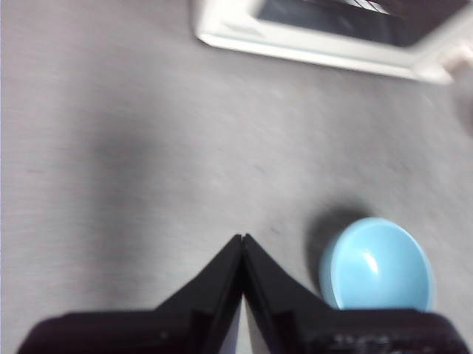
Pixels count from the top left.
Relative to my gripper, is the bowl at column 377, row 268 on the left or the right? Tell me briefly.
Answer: Right, as far as I can tell.
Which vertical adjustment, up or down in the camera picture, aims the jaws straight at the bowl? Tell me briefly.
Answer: Go down.
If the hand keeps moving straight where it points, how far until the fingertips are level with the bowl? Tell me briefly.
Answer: Looks like 22cm.
